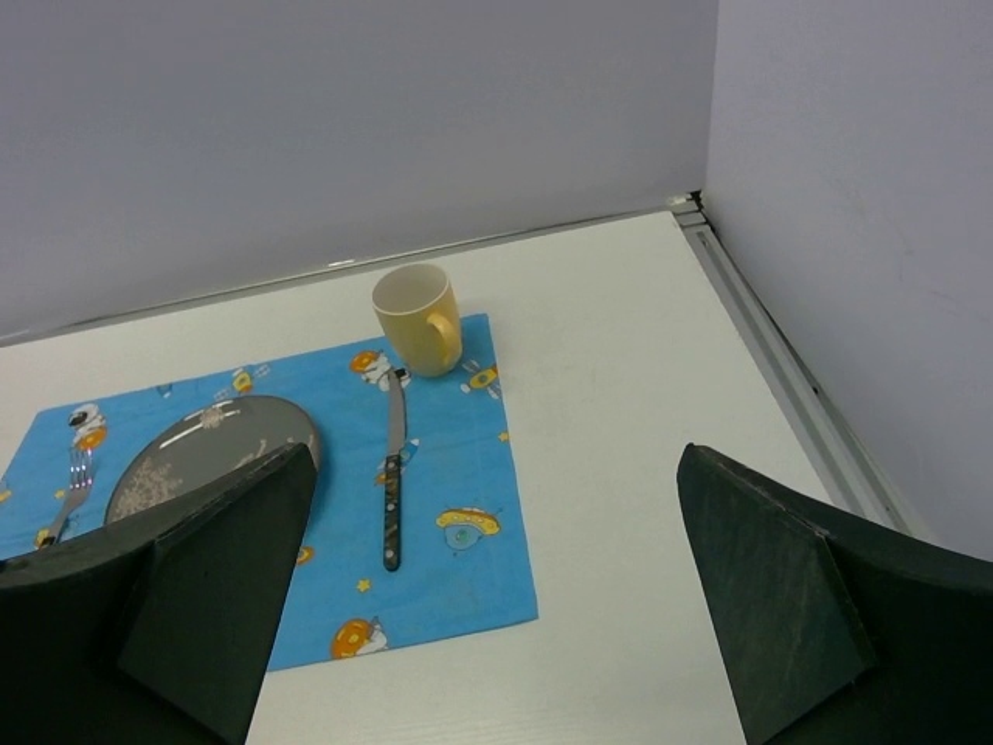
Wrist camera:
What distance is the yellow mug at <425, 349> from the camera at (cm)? ~61 cm
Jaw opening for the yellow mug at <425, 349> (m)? ~0.07 m
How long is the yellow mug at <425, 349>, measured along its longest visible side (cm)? ~12 cm
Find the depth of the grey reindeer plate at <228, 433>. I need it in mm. ~630 mm
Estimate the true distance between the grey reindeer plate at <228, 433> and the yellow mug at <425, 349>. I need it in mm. ~225 mm
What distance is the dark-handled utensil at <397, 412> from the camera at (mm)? ~622 mm
